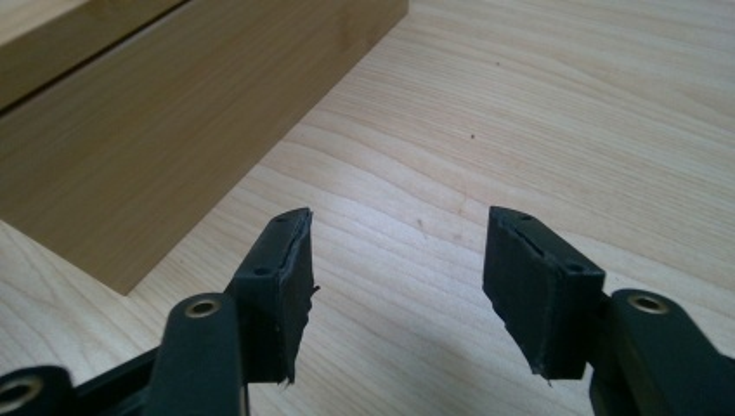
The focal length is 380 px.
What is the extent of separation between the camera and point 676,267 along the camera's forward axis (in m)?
0.14

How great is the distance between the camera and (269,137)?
178 mm

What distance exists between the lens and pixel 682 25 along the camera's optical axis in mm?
219

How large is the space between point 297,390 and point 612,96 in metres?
0.20

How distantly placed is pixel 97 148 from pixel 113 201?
0.064ft

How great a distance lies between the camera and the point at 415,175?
16.8 centimetres

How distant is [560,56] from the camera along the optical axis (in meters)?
0.21

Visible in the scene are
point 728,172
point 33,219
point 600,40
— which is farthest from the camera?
point 600,40

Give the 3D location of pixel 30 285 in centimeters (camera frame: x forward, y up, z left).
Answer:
(14.9, -3.1, 13.4)

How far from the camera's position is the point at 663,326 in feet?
0.19

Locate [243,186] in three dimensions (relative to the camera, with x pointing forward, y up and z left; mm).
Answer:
(171, 10, 56)

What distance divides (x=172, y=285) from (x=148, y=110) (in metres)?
0.07

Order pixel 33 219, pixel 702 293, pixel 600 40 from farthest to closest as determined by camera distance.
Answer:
pixel 600 40
pixel 702 293
pixel 33 219

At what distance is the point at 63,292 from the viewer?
146 millimetres

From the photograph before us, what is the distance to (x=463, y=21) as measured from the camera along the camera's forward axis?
0.773ft

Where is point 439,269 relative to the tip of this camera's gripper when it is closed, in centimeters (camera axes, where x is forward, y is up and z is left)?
(2.9, -1.7, -1.8)

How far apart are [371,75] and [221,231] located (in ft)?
0.39

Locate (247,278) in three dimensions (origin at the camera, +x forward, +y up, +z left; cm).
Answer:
(6.7, -1.3, 2.1)

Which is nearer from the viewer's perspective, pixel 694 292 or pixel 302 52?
pixel 694 292

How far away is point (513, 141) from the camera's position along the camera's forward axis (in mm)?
176

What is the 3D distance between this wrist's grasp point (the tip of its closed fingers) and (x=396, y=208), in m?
0.05

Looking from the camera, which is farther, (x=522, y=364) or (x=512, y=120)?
(x=512, y=120)

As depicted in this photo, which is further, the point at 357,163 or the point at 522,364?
the point at 357,163

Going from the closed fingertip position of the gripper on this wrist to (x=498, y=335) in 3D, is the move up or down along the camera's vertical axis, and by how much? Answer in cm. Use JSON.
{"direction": "down", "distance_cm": 3.6}

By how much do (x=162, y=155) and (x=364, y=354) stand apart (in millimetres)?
99

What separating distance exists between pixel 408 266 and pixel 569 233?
2.55 inches

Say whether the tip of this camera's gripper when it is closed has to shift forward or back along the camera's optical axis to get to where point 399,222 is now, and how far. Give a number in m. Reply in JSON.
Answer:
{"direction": "forward", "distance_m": 0.042}
